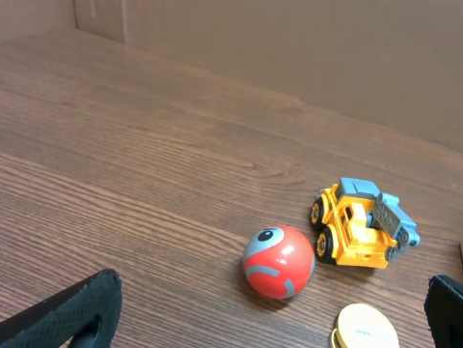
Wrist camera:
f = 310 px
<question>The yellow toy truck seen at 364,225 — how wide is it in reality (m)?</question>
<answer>0.083 meters</answer>
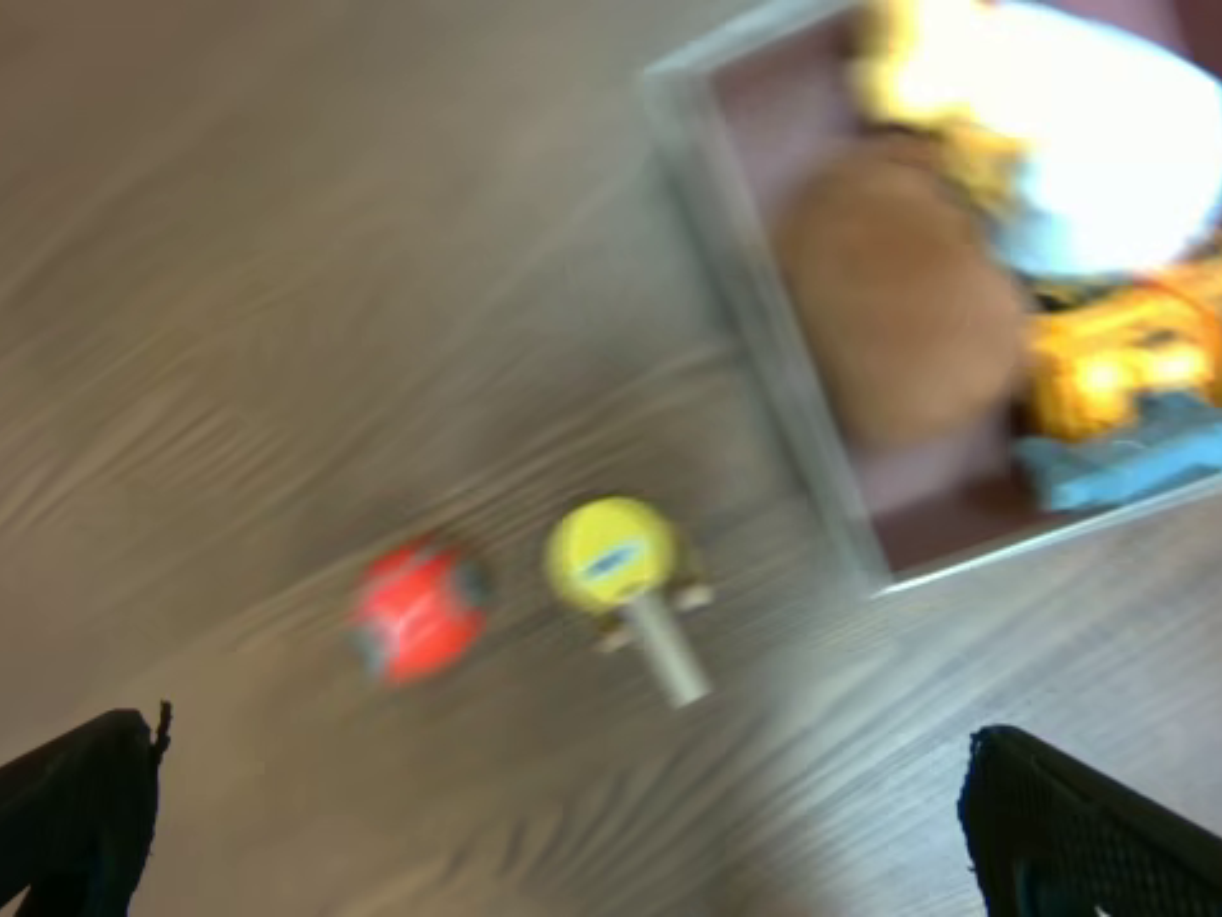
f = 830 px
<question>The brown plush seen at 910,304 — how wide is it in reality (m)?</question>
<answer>0.066 meters</answer>
